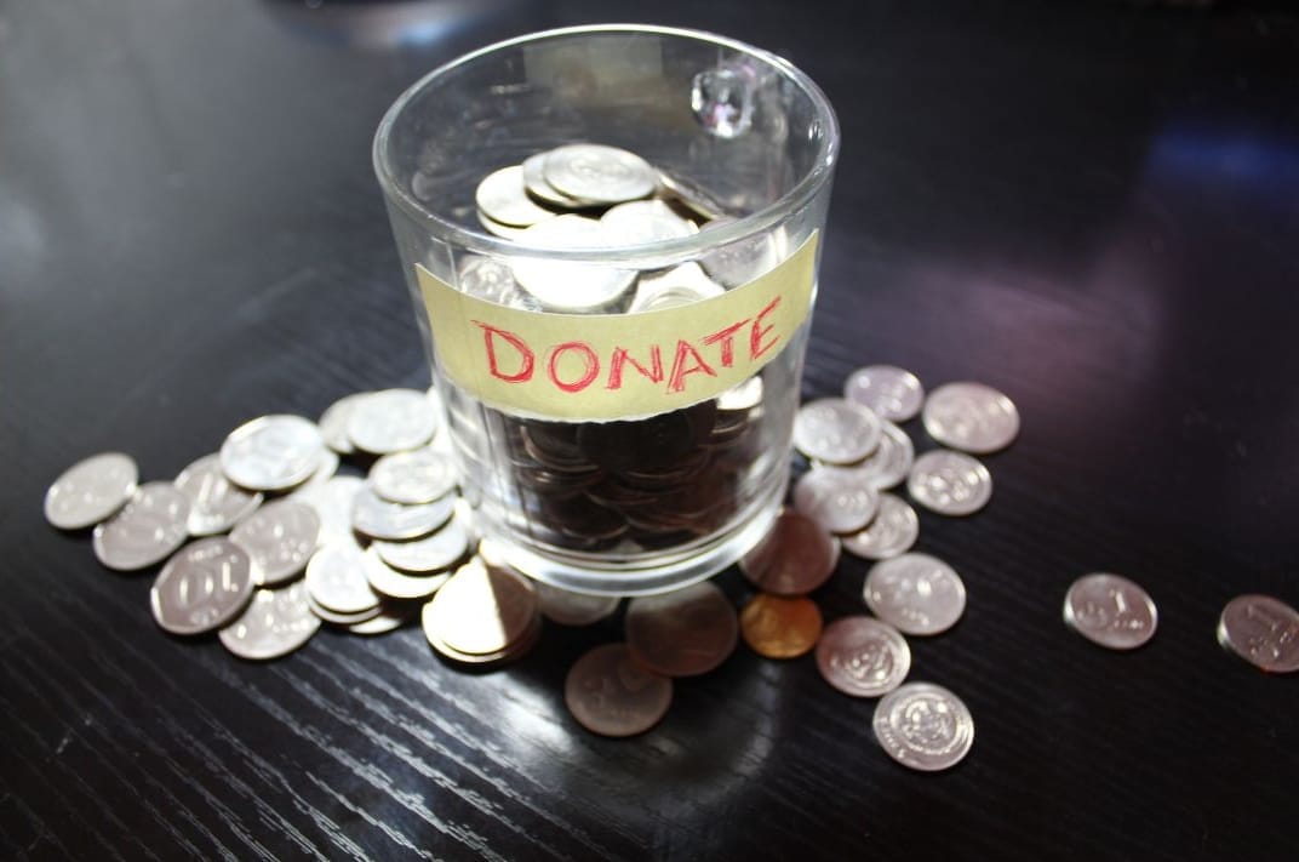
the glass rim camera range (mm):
285
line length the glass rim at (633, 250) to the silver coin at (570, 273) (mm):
24
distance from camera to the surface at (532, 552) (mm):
350
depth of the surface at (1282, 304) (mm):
428
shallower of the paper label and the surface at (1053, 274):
paper label
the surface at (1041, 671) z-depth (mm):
338
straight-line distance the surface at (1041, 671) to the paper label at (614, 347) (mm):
117
